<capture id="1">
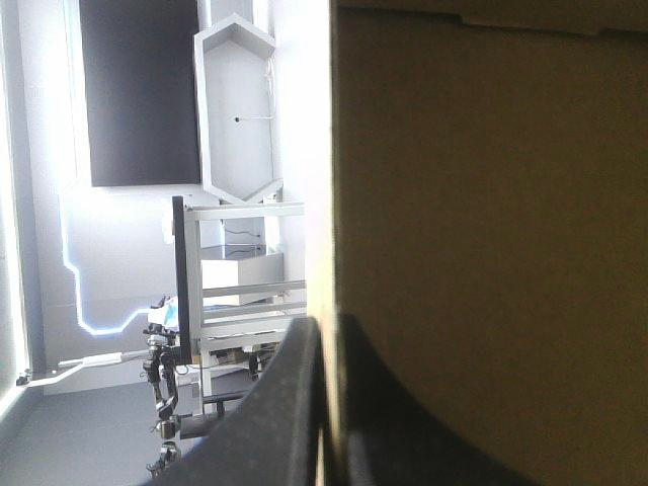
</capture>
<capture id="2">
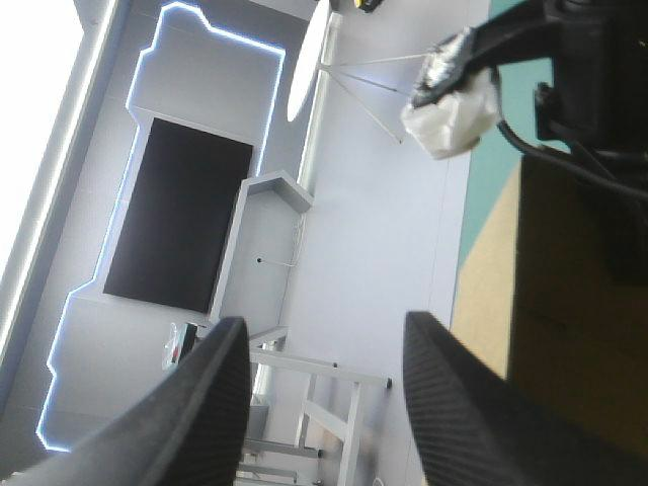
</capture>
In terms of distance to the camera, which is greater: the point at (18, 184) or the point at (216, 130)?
The point at (216, 130).

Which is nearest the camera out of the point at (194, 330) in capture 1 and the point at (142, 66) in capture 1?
The point at (194, 330) in capture 1.

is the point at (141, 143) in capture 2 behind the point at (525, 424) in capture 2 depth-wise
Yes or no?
Yes.

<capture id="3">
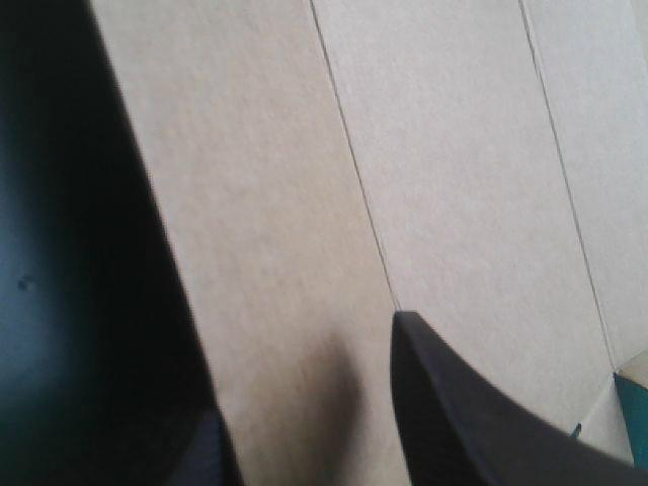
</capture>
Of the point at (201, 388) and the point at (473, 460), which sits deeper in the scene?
The point at (201, 388).

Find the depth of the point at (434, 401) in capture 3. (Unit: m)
0.08 metres.

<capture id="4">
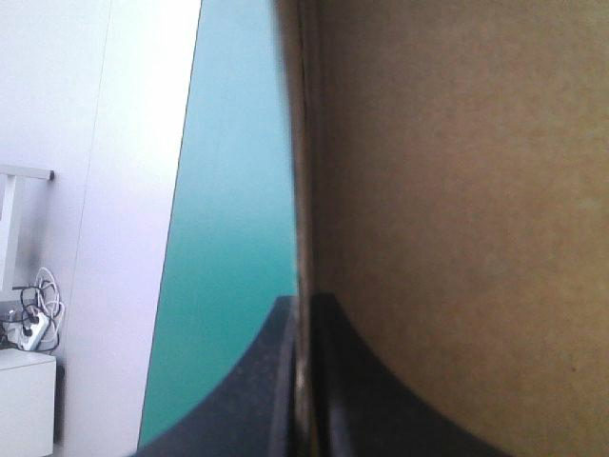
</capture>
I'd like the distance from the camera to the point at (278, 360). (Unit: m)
0.09 metres.

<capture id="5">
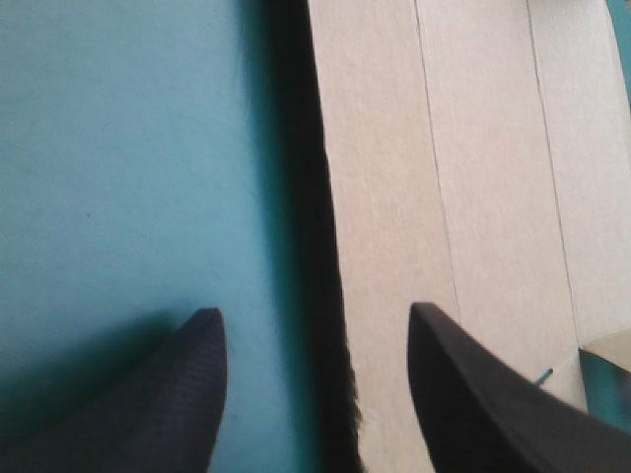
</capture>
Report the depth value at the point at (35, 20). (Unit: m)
0.11 metres.

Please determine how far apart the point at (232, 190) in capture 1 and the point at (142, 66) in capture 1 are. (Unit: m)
1.77 metres.

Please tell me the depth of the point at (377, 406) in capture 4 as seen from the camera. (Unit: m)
0.07 metres.

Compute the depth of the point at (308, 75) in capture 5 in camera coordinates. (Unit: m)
0.17 metres.

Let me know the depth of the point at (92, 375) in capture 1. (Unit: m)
5.75 metres.

